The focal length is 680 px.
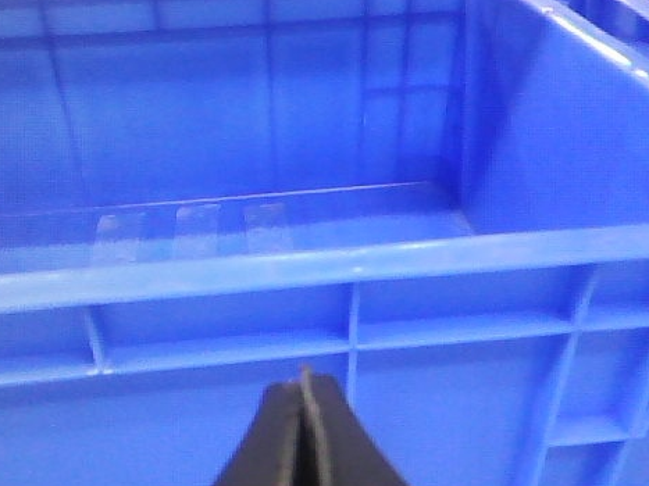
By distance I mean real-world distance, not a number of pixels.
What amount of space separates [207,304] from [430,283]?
5.9 centimetres

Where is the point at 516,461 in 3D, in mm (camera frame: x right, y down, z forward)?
(65, 74, 237)

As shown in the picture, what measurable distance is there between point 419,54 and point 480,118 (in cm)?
6.3

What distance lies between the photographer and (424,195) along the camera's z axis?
515 millimetres

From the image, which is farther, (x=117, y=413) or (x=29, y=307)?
(x=117, y=413)

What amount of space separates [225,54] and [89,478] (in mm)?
309

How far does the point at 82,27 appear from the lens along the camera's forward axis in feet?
1.394

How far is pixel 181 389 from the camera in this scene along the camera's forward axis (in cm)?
19.6

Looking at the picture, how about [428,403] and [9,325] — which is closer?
[9,325]

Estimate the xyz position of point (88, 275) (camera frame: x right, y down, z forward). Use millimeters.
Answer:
(-59, 8, 170)

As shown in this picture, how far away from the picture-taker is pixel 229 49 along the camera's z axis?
44.8 cm

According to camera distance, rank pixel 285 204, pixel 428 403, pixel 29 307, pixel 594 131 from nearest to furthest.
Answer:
pixel 29 307 → pixel 428 403 → pixel 594 131 → pixel 285 204

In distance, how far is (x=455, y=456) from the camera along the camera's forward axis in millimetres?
232

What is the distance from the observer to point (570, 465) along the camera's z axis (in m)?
0.240

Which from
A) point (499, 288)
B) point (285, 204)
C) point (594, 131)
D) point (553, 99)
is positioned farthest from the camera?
point (285, 204)

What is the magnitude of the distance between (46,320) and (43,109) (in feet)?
1.052

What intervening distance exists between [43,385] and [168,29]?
304mm

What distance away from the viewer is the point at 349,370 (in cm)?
19.7

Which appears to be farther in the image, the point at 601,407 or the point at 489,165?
the point at 489,165

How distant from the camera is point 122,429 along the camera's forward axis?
0.663ft

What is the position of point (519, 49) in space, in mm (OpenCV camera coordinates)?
(106, -106, 384)

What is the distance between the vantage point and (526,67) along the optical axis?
37.6 centimetres

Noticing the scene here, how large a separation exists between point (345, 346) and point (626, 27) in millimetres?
280
